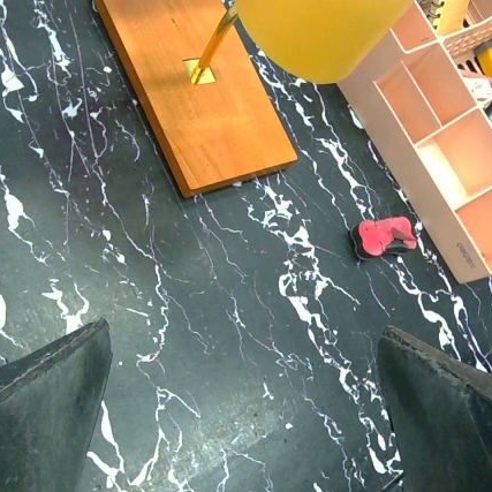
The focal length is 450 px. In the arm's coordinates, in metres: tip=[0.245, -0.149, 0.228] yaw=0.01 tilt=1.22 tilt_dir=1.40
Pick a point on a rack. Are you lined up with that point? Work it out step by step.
Rack: pixel (431, 131)
Spot straight below the gripper: (117, 383)
Error right in the picture ≈ 0.293 m
Error up in the picture ≈ 0.270 m
Picture right, in the arm's axes = (cos(yaw), sin(yaw)) = (cos(0.01), sin(0.01)) = (1.000, 0.010)
Picture up, in the arm's axes = (-sin(yaw), cos(yaw)) = (-0.010, 1.000)
Move = error right × picture right + error up × picture up = 0.293 × (1.000, 0.010) + 0.270 × (-0.010, 1.000) = (0.290, 0.273) m
Goal = tip + move = (0.245, -0.149) + (0.290, 0.273) = (0.535, 0.124) m
Length of the move = √(0.290² + 0.273²) = 0.398 m
Lined up (within 0.02 m)? 0.398 ≥ 0.02, so no
